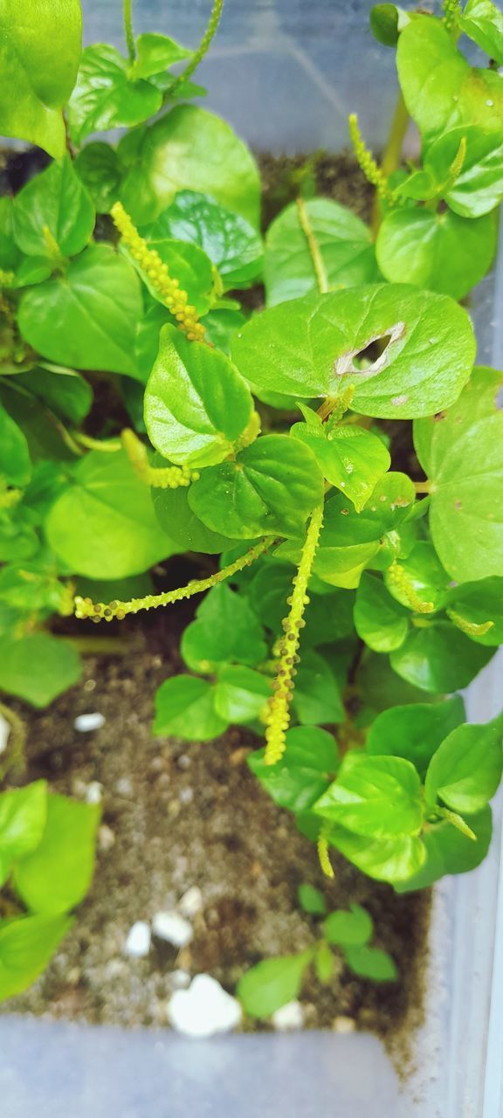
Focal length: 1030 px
**Question:** What gripper opening do I need for the small white stone near x=203, y=1009? No need to be exact.
**Answer:** Around 1 cm, I'd say.

**Question:** how long is the green leaf near x=347, y=334 actually, not in the image
No need to be exact.
**Answer:** My estimate is 3 cm.

**Question:** Between the small white stone near x=203, y=1009 and the green leaf near x=347, y=334, which is at greater depth?
**Answer:** Looks like the small white stone.

